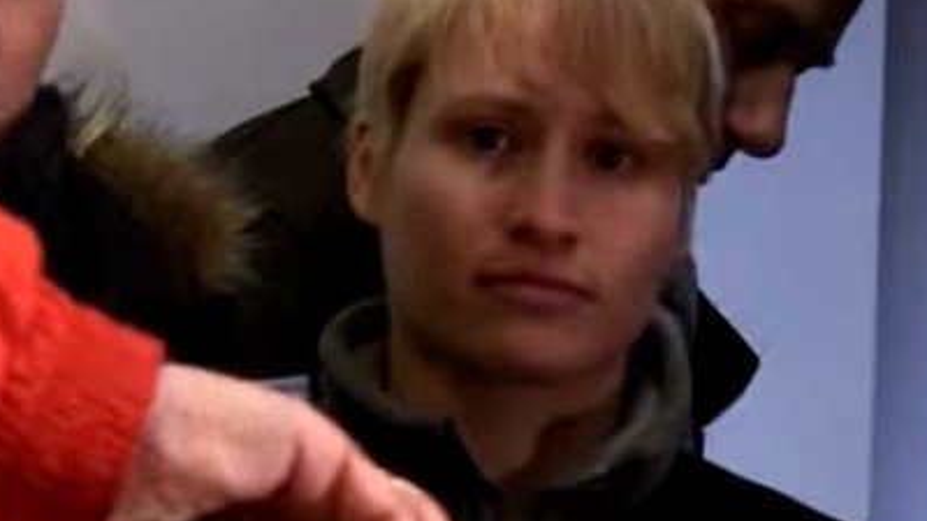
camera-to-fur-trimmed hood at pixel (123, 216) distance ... 2.4 meters
